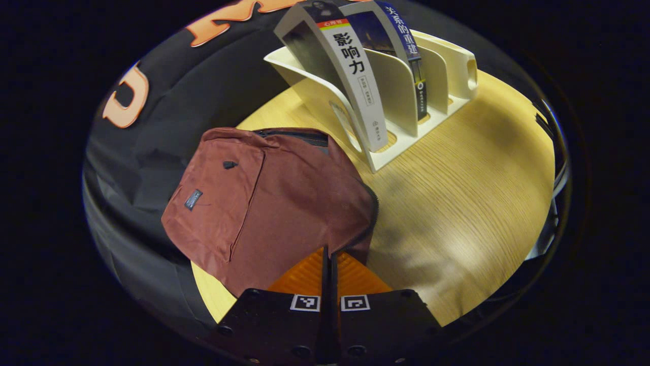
A straight line from the white-spined book near (355, 86) to the spot at pixel (283, 113) would be 335 mm long.
The white-spined book near (355, 86) has a depth from the camera of 125 mm.
The depth of the spot at pixel (338, 243) is 154 mm.
Relative to the camera, the dark red schoolbag near (273, 203) sits at a depth of 210 mm.
Looking through the camera, the wooden table near (457, 193) is about 152 mm away.
The spot at pixel (283, 113) sits 401 mm from the camera.
